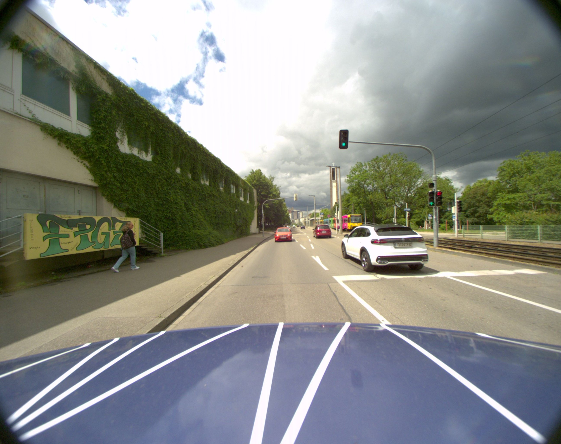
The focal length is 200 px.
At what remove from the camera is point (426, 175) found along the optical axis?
1758 inches

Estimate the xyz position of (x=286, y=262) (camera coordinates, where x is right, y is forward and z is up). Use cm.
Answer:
(25, 912, -178)

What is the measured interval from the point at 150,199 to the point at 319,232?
15252mm

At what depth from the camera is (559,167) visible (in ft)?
155

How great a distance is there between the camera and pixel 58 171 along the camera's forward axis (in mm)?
6898

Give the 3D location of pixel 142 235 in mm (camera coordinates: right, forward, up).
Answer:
(-7401, 10511, -614)

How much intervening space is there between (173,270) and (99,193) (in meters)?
4.77

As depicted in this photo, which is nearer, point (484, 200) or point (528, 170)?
point (528, 170)

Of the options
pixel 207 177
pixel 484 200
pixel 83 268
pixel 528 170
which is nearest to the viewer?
pixel 83 268

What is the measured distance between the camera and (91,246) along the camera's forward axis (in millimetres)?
6434

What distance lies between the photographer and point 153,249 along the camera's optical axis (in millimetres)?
11188

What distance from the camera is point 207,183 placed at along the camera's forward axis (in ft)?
59.5

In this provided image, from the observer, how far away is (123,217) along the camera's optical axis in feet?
30.9

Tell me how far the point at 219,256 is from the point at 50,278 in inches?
235

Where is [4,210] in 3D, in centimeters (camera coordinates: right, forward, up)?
(-822, 585, 41)

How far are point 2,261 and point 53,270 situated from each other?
8.95 ft

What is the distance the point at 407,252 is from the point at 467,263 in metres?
4.90

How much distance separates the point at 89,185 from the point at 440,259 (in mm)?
12133

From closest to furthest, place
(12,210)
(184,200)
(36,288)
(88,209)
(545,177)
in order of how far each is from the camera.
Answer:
(36,288), (12,210), (88,209), (184,200), (545,177)

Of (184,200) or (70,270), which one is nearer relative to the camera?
(70,270)

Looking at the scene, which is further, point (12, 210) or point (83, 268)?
point (83, 268)

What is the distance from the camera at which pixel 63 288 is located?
210 inches

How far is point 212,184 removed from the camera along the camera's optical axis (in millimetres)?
18920
